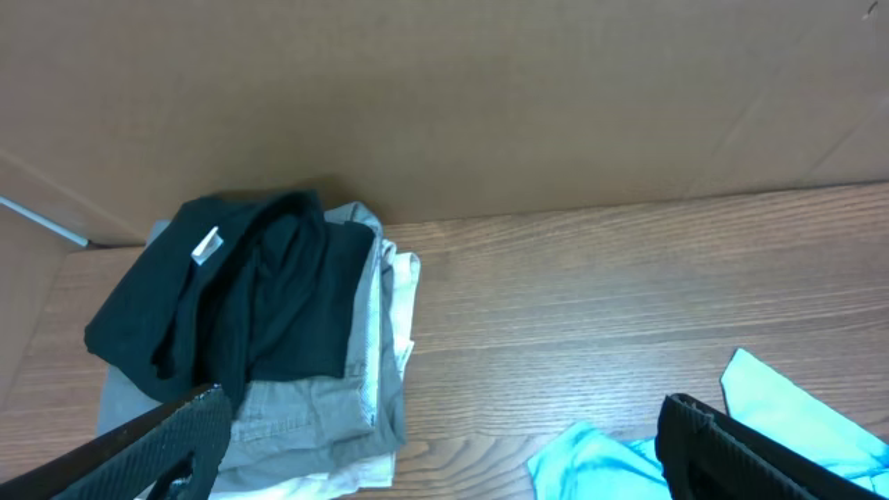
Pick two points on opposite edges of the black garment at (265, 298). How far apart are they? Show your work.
Real size: about 19.7 cm
Endpoints: (119, 285), (351, 307)
Apparent size = sqrt((351 - 119)^2 + (307 - 285)^2) = 233 px
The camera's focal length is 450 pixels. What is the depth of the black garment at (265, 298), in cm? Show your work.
Distance = focal length * real size / apparent size = 450 * 19.7 / 233 = 38.0 cm
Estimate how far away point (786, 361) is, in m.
0.448
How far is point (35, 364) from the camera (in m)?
0.512
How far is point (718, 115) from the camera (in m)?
0.412
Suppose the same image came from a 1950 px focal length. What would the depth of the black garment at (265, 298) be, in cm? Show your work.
Distance = focal length * real size / apparent size = 1950 * 19.7 / 233 = 164.9 cm
